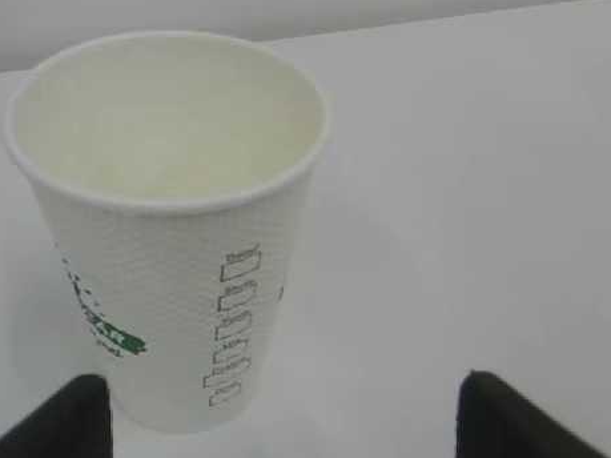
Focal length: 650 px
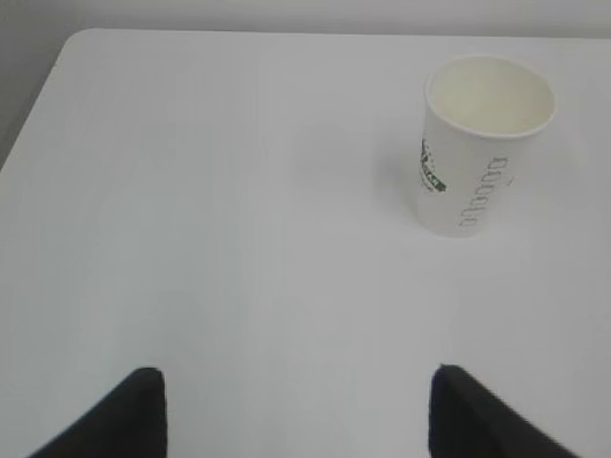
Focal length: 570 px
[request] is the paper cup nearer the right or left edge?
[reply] right
